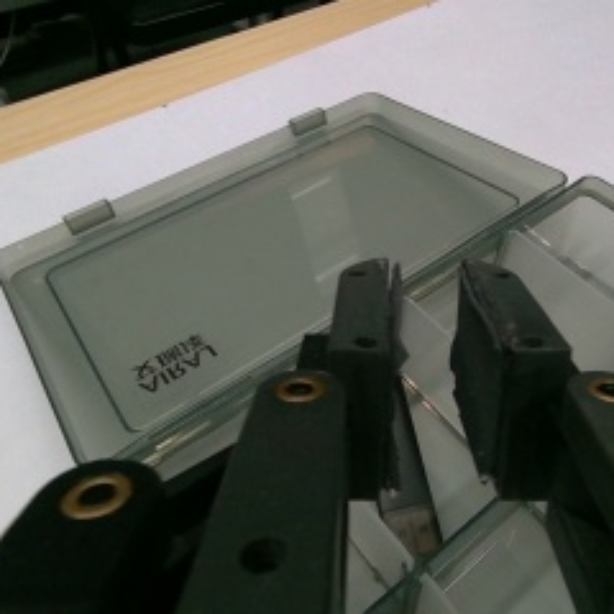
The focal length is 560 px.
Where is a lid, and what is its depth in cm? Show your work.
Position in the image: (170, 290)
Edges: (39, 366), (510, 152)
Apparent size = sqrt((510 - 39)^2 + (366 - 152)^2) = 517 px
Actual size: about 20.6 cm
Depth = focal length * actual size / apparent size = 560 * 20.6 / 517 = 22.3 cm
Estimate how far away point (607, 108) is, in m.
0.317
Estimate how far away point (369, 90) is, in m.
0.325
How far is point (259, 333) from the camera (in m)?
0.211
